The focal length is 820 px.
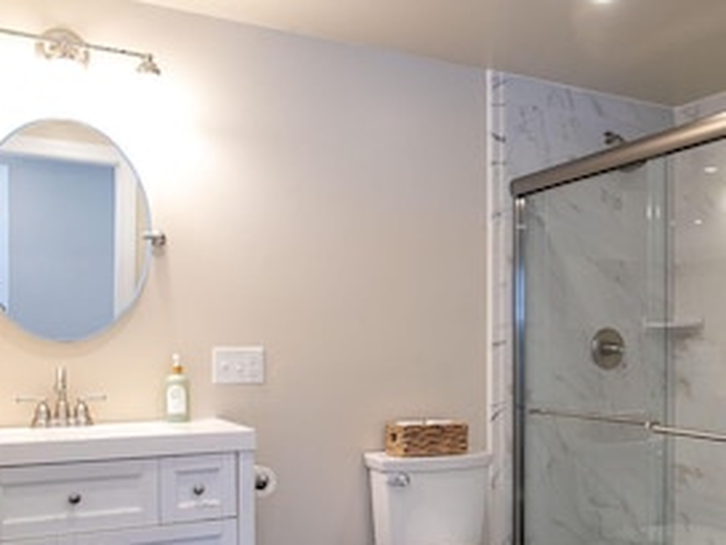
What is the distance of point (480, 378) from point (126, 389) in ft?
4.09

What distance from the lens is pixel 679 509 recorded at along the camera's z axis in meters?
2.64

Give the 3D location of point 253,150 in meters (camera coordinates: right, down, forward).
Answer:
(-0.33, -0.39, 2.87)

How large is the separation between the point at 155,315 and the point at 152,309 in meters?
0.02

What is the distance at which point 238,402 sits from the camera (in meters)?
2.77

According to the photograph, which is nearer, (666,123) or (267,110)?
(267,110)

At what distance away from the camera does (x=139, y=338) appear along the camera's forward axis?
269cm

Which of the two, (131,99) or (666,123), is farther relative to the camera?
(666,123)

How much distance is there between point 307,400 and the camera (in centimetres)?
285

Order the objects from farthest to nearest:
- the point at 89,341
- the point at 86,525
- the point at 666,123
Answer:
the point at 666,123 > the point at 89,341 > the point at 86,525

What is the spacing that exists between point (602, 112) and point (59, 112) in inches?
79.3

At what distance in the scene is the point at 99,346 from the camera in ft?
8.70

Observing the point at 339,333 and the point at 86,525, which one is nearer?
the point at 86,525

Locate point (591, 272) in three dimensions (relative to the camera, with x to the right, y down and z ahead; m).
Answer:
(0.87, 0.00, 3.01)

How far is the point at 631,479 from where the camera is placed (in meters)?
2.76

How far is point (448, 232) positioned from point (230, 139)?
2.74ft

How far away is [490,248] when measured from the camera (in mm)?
3180

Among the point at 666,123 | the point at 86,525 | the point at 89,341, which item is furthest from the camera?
the point at 666,123

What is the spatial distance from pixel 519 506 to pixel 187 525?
1.40m

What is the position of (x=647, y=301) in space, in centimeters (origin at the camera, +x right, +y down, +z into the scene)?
(100, 10, 277)

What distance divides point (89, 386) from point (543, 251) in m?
1.64

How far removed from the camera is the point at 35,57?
2666 millimetres

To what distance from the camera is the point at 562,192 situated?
3.02 metres
